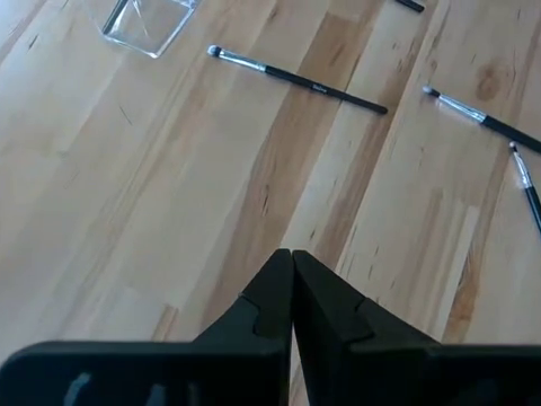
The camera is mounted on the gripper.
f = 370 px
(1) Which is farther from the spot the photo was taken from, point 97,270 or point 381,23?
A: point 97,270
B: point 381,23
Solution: B
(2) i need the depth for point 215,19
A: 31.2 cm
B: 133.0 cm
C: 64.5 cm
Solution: A
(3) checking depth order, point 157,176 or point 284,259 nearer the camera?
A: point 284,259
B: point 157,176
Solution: A
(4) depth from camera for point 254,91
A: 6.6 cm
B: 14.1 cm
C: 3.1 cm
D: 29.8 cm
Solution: D
